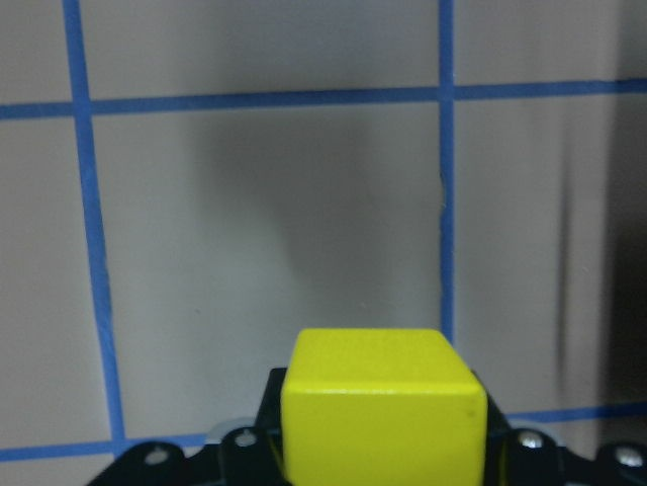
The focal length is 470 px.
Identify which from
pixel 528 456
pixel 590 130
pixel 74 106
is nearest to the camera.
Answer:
pixel 528 456

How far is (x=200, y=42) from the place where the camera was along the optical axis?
0.299 metres

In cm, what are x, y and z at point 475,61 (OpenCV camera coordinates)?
(10.0, -12.2, 31.2)

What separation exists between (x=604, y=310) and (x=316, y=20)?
0.287m

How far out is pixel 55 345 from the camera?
31.5cm

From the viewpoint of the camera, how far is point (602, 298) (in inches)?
13.45

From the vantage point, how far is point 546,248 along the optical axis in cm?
33.4

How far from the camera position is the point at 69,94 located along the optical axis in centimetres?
29.6

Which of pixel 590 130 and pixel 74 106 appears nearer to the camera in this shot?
pixel 74 106

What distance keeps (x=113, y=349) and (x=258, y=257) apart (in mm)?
116

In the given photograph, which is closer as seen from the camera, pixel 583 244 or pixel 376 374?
pixel 376 374

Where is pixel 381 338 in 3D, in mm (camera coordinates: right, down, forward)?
(17, 30, 148)

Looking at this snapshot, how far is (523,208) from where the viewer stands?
32.9 cm

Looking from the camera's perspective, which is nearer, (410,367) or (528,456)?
(528,456)

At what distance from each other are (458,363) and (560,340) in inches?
10.02

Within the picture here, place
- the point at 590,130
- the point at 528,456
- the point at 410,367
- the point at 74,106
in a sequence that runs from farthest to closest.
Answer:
the point at 590,130, the point at 74,106, the point at 410,367, the point at 528,456

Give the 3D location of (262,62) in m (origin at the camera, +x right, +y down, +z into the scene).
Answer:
(-0.041, -0.118, 0.303)

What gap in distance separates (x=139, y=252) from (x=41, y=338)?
88 millimetres

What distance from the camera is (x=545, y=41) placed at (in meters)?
0.314

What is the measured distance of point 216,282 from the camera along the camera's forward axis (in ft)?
1.045

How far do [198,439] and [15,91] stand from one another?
10.21 inches

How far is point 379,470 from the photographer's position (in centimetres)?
11.8

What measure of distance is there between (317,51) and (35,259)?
0.753ft
